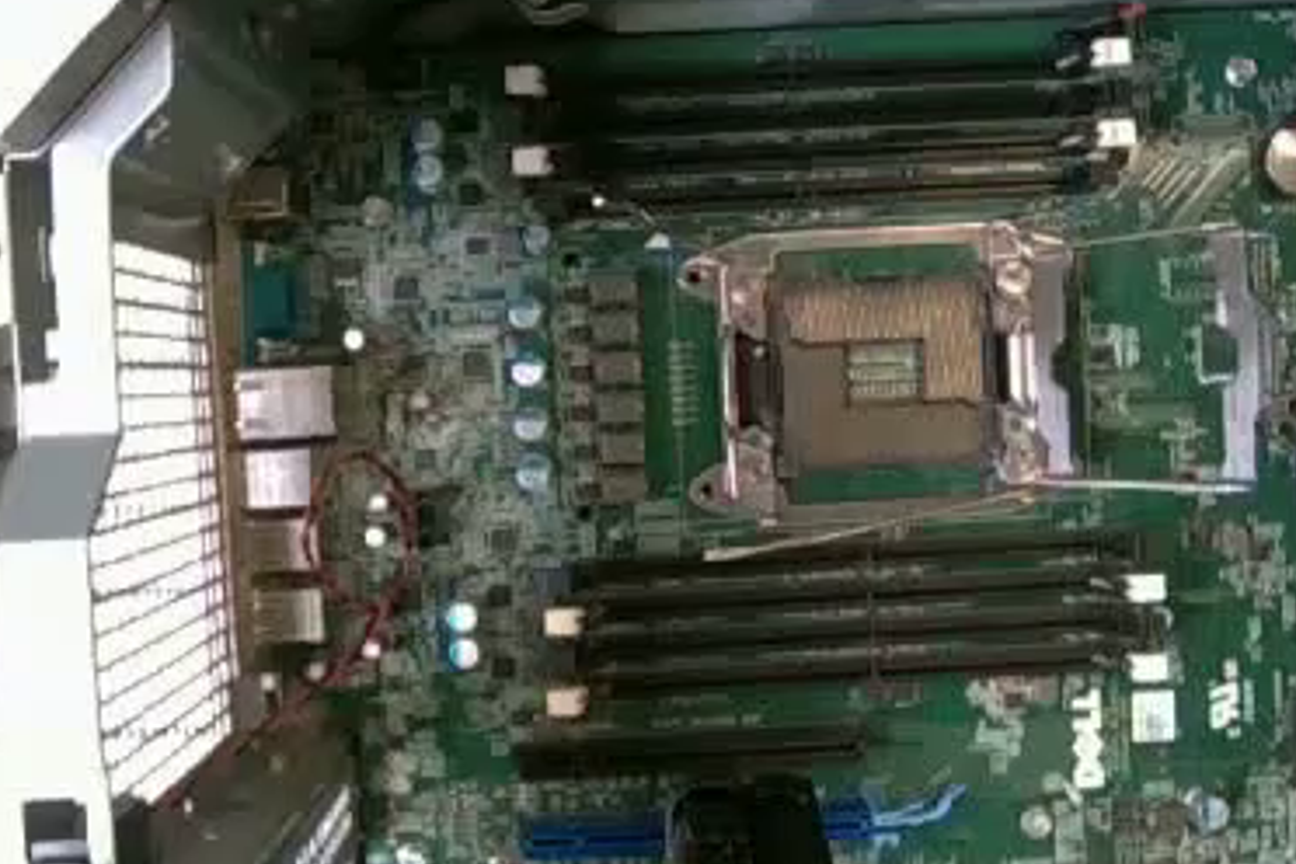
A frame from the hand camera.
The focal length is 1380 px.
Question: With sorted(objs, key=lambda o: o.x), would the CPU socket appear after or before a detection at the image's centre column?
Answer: after

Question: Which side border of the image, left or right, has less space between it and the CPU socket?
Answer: right

